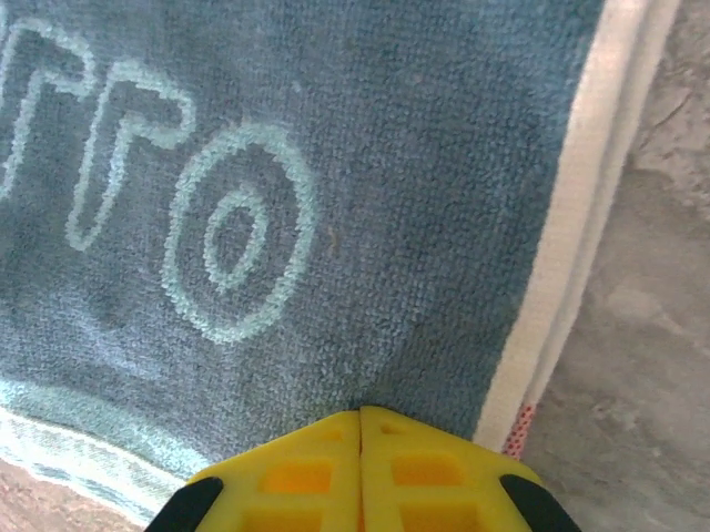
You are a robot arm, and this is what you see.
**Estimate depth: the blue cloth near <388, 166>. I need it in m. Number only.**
0.085

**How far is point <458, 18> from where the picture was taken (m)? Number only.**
0.079

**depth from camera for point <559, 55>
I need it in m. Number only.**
0.074

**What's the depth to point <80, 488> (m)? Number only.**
0.126

